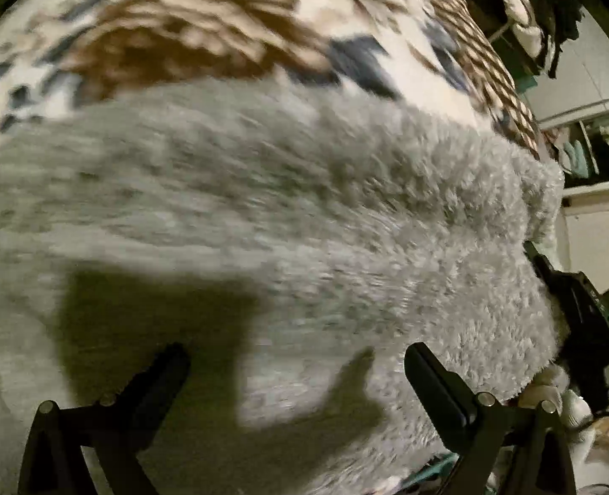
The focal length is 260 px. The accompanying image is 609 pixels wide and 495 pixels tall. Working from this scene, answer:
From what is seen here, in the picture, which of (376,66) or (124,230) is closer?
(124,230)

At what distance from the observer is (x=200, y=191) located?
0.276 feet

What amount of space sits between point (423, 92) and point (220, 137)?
123 millimetres

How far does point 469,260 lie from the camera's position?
137 mm

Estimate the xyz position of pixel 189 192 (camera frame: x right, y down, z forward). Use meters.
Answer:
(-0.039, -0.020, 0.082)

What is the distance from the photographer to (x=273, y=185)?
98 mm

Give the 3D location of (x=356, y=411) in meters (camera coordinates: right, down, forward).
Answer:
(0.026, 0.079, 0.107)

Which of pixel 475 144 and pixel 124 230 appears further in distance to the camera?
pixel 475 144

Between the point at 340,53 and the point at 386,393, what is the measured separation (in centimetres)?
17.8

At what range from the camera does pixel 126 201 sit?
76mm

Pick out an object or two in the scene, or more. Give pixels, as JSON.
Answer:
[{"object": "patterned blanket", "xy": [193, 52]}]

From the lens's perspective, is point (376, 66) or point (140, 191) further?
point (376, 66)

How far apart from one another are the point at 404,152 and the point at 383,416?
5.42 inches

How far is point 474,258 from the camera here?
0.139 meters

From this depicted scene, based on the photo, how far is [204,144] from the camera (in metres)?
0.085

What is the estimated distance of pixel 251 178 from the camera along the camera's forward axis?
0.312 feet

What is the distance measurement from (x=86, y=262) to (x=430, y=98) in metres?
0.194

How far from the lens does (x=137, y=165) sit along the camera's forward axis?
3.01 inches
